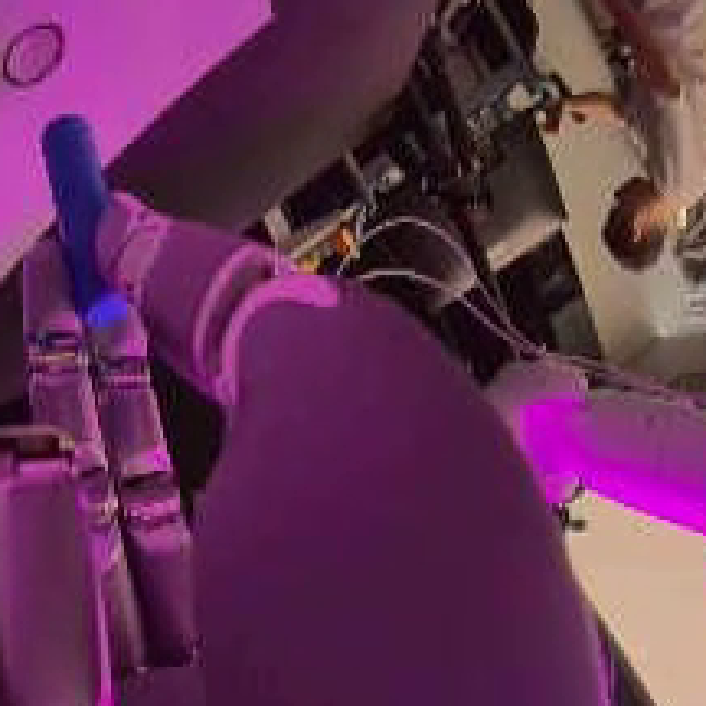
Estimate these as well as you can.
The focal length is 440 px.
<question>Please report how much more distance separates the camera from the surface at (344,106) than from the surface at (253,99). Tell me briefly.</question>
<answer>By about 6.1 inches.</answer>
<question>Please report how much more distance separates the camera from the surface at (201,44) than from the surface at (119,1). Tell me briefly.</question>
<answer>By about 2.3 inches.</answer>
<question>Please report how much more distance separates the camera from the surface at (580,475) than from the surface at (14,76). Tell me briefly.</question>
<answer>By about 13.3 inches.</answer>
